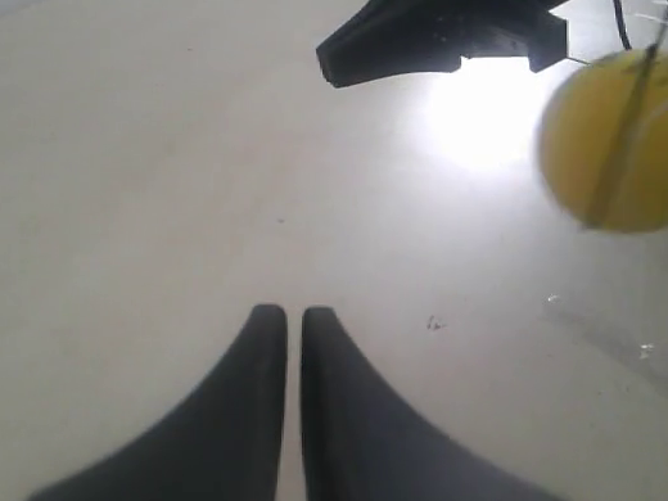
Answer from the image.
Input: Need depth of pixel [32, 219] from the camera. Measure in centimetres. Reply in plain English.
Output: Pixel [32, 219] appears at a camera distance of 39.2 cm.
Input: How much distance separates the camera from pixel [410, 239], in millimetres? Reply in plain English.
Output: The estimated depth of pixel [410, 239] from the camera is 452 mm.
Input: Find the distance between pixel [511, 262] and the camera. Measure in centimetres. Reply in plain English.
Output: From the lens, pixel [511, 262] is about 45.5 cm away.
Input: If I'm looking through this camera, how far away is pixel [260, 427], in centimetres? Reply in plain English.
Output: The range from the camera to pixel [260, 427] is 7.5 cm.
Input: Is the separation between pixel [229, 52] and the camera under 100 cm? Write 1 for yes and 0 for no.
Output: 1
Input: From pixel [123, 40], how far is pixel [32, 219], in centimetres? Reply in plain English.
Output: The distance of pixel [123, 40] from pixel [32, 219] is about 27.8 cm.
